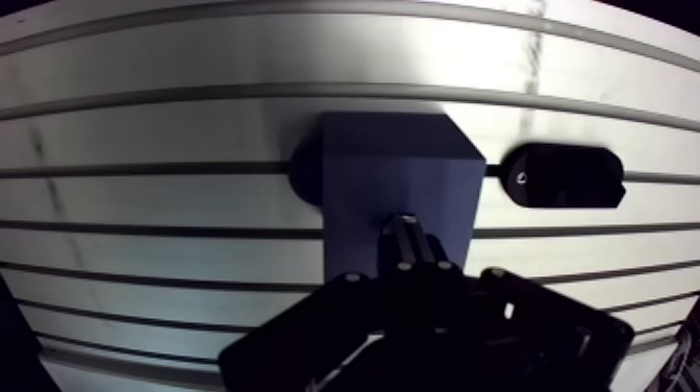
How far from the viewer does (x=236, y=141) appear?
0.24m

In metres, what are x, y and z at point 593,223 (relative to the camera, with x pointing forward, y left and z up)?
(0.274, -0.208, -0.019)

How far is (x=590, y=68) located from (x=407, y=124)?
0.448 ft

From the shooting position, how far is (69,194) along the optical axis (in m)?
0.26

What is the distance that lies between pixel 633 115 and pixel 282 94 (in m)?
0.25

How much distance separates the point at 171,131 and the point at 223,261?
0.341ft

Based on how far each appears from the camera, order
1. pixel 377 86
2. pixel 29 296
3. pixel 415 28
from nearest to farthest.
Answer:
pixel 415 28
pixel 377 86
pixel 29 296

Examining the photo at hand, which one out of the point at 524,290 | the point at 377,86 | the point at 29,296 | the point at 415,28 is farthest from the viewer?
the point at 29,296

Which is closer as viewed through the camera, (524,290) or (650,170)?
(524,290)

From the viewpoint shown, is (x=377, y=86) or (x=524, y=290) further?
(x=377, y=86)

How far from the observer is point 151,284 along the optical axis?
0.30 metres

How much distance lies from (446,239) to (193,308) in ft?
0.73

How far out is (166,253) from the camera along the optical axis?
0.28 meters

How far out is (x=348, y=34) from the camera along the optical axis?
0.688 feet

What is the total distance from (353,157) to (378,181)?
0.02m

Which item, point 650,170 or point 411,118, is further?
point 650,170

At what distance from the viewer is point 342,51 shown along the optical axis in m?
0.21

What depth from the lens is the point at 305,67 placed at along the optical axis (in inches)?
8.61

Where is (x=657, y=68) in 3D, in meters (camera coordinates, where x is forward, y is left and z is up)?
(0.209, -0.235, 0.096)

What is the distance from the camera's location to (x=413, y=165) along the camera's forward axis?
0.17 m

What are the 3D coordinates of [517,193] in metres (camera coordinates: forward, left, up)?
(0.248, -0.122, 0.004)

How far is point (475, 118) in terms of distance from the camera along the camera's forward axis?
0.767 feet

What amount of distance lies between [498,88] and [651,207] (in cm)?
19.5
